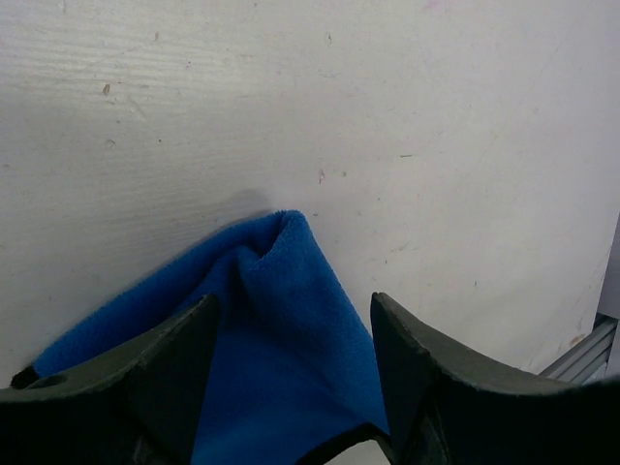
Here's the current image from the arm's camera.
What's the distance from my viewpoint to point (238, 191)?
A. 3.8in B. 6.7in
B. 6.7in

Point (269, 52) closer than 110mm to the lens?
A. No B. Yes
A. No

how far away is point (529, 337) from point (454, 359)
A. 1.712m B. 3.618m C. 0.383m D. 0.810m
C. 0.383m

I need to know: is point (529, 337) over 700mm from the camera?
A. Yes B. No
B. No

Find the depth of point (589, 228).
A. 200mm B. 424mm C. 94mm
B. 424mm

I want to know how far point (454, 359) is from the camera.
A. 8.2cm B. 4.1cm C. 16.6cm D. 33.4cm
A. 8.2cm

